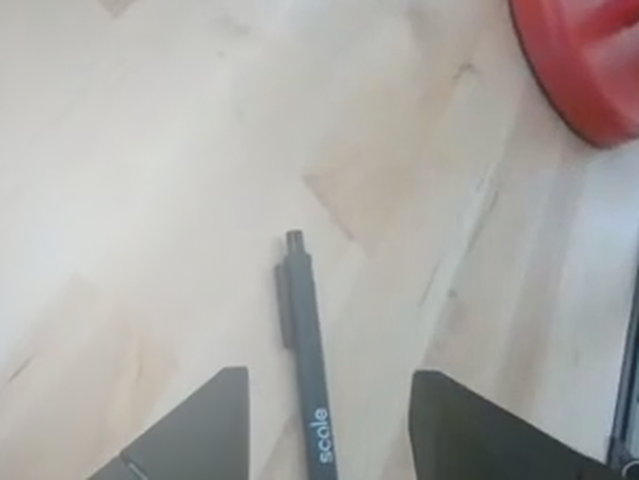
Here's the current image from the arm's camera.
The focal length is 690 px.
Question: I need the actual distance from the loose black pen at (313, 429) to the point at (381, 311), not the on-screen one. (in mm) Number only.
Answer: 65

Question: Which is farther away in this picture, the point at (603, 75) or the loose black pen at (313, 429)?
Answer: point at (603, 75)

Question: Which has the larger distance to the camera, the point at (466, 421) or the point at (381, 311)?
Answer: point at (381, 311)

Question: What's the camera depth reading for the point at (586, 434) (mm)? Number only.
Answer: 356

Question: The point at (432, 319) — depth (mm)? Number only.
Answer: 297

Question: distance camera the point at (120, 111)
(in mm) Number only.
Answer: 220

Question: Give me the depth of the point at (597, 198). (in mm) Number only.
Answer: 443

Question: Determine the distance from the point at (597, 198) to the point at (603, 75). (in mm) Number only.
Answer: 74

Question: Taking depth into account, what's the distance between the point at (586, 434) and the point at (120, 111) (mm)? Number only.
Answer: 281

